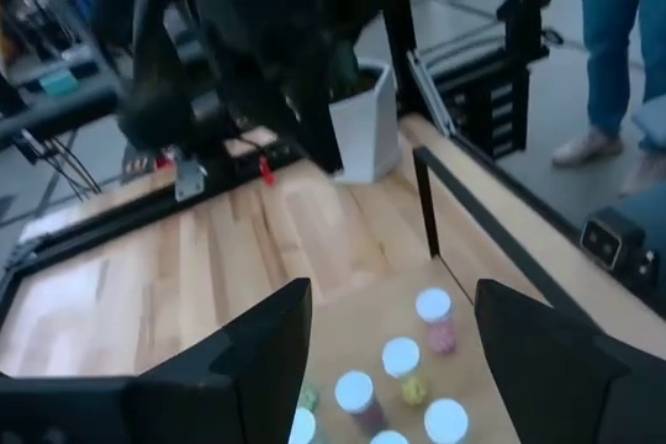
Which direction, right or left, would a camera pan that heads away from the white cap @ (444, 417)?
left

Suppose the planner mirrors the frame horizontally. Which side, left or right, holds the white cap @ (444, 417)?
left

Once the picture is rotated 180 degrees, which would have the larger top-origin y pixel value, the white cap @ (444, 417) or the small bottle @ (433, 301)?
the small bottle

